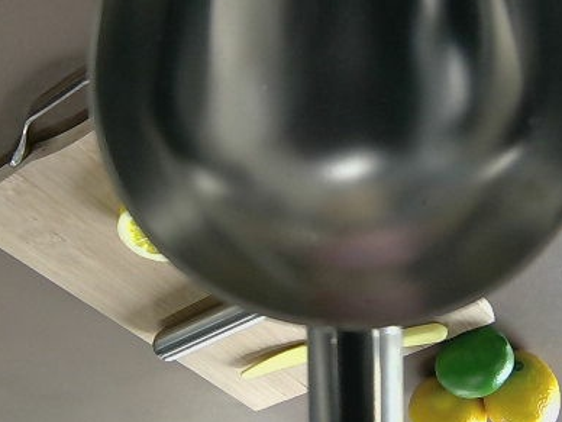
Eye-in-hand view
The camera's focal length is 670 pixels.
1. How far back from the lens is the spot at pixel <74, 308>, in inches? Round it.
21 in.
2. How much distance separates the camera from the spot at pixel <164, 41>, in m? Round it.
0.11 m.
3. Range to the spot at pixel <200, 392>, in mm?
632 mm.
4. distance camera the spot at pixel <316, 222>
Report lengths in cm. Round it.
11 cm.
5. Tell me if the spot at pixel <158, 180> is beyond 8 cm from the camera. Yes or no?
Yes.
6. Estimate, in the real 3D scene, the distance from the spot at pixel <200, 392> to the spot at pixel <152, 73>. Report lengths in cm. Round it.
55 cm.
